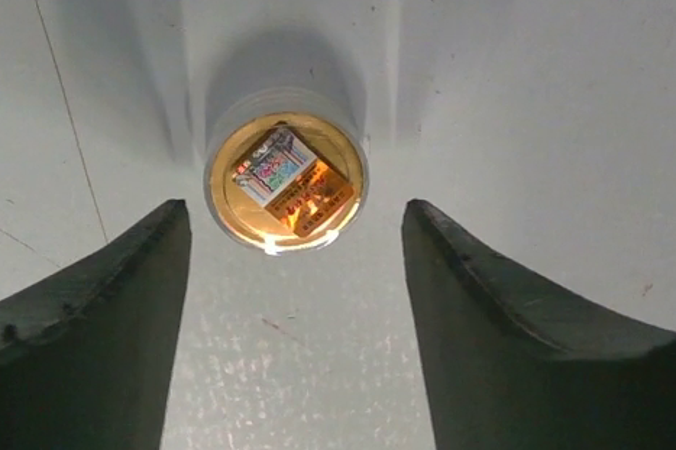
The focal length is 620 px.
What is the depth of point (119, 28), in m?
0.144
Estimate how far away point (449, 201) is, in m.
0.168
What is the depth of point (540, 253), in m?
0.176
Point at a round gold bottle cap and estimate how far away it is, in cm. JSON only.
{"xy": [287, 168], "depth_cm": 14.5}
